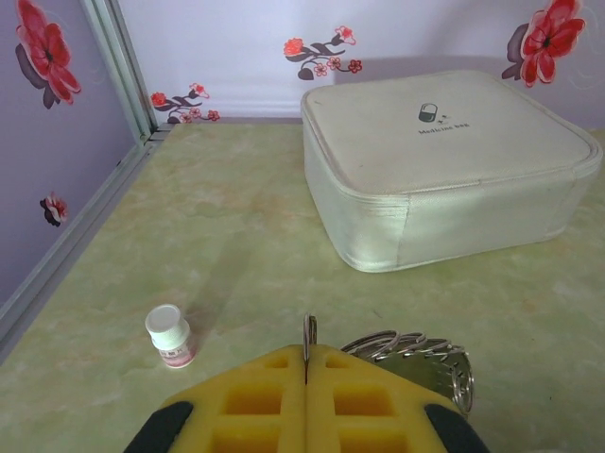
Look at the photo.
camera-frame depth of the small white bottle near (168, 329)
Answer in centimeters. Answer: 26.4
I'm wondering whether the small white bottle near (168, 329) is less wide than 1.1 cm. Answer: no
